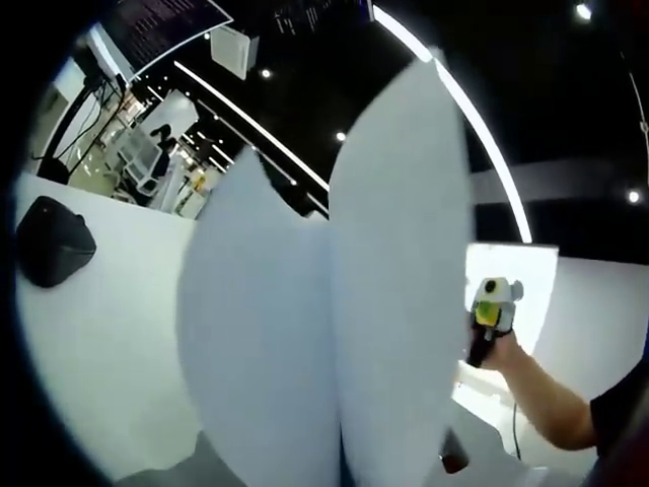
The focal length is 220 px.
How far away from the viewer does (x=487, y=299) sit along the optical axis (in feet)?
0.91

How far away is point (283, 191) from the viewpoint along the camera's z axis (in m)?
6.02

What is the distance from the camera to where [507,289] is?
0.861 feet

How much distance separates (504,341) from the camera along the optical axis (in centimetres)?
23.1

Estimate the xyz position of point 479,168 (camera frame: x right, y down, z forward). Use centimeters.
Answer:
(155.8, -86.8, 199.1)

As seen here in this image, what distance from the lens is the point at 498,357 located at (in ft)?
0.76

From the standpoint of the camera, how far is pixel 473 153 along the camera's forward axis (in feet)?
6.20

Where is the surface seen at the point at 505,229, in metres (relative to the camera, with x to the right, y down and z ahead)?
(2.274, -0.206, 2.371)

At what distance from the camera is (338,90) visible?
90.51 inches

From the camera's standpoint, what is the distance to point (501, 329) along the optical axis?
0.24 m

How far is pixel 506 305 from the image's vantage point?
249 mm

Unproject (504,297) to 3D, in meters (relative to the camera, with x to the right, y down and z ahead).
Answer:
(0.250, 0.083, 0.256)
